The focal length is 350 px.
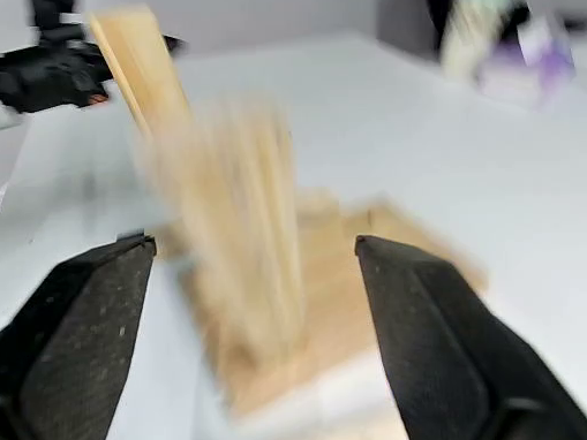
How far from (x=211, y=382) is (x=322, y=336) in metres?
0.091

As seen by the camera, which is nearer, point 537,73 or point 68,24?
point 68,24

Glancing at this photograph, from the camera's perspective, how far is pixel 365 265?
0.100m

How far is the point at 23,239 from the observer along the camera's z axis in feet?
1.260

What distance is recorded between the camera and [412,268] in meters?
0.072

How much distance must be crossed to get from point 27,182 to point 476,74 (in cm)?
80.5

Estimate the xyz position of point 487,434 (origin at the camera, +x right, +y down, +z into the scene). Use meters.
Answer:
(0.029, 0.032, 0.054)

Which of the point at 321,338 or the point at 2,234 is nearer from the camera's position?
the point at 321,338

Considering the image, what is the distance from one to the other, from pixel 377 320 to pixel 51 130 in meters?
0.688

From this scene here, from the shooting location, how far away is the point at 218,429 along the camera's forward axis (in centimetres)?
23.6

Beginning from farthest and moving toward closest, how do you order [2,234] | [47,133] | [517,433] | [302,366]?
[47,133]
[2,234]
[302,366]
[517,433]

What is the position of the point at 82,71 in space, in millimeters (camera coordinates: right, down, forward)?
(-178, -126, 286)

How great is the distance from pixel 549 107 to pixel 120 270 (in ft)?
2.385

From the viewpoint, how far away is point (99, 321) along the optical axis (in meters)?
0.067

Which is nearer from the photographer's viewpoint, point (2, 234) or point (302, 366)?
point (302, 366)

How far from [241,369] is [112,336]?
7.81 inches

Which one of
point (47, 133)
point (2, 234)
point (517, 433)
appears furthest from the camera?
point (47, 133)

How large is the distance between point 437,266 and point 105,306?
68mm

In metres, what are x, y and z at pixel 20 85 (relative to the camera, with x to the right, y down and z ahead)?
(-0.227, -0.112, 0.276)

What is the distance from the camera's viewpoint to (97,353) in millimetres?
65

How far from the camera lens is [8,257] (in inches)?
14.27

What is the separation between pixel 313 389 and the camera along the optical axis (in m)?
0.257

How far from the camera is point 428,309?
0.065m
